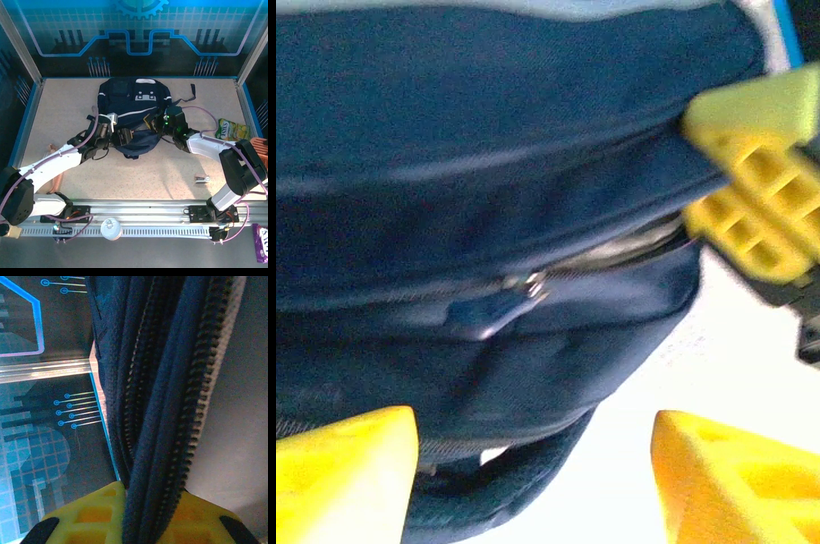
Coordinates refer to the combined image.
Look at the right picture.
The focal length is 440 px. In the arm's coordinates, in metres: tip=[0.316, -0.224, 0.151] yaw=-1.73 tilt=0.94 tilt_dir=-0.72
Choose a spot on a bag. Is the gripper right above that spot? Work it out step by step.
Bag: pixel (448, 193)
Going straight down, the gripper lands at: (434, 422)
Offset right in the image ≈ -0.011 m (measured parallel to the ground, though from here the point appears right of the landing spot)
Offset up in the image ≈ 0.063 m
Image right, in the arm's axes = (cos(yaw), sin(yaw)) = (cos(-1.73), sin(-1.73)) = (-0.159, -0.987)
Image up, in the arm's axes = (-sin(yaw), cos(yaw)) = (0.987, -0.159)
Move = offset right * image right + offset up * image up = -0.011 * (-0.159, -0.987) + 0.063 * (0.987, -0.159) = (0.064, 0.001) m
Goal = tip + move = (0.316, -0.224) + (0.064, 0.001) = (0.380, -0.223) m
Length of the move = sqrt(0.064^2 + 0.001^2) = 0.064 m
Lined up (within 0.02 m)? 0.064 >= 0.02, so no
